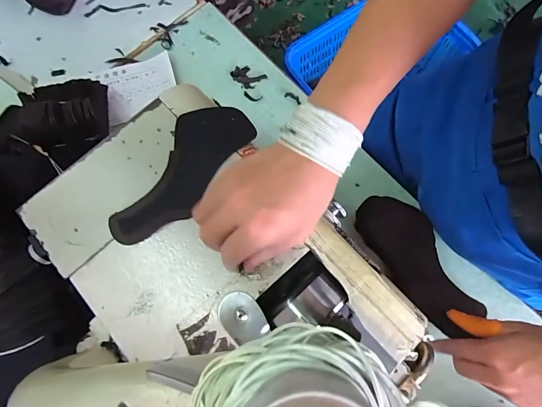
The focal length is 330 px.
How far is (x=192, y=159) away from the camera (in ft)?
1.054

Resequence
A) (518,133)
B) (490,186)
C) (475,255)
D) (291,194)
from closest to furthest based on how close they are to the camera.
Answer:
(291,194), (518,133), (490,186), (475,255)

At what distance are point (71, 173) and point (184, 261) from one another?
15.0cm

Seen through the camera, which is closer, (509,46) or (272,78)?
(509,46)

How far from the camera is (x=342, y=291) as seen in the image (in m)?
0.297

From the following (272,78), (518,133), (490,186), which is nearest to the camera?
(518,133)

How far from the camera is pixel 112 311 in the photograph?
0.980ft

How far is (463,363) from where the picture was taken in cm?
33.3

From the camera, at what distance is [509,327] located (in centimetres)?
31.8

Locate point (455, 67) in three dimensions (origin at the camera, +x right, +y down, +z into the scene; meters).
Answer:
(0.200, -0.148, 0.359)

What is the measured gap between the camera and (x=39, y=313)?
11.56 inches

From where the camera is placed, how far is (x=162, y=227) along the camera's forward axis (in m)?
0.312

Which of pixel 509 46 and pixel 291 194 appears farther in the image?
pixel 509 46

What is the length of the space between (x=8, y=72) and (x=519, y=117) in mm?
663

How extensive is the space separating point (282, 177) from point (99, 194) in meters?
0.197

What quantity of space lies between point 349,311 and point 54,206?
29.8 centimetres

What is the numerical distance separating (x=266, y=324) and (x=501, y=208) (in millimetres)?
234

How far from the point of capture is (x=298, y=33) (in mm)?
1340

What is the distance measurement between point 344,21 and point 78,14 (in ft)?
2.718

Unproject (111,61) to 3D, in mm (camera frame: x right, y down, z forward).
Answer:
(-248, -221, 513)

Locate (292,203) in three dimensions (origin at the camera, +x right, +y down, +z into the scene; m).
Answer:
(0.015, 0.000, 0.239)

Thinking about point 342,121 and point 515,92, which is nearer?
point 342,121

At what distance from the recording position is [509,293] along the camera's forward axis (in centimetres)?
40.9
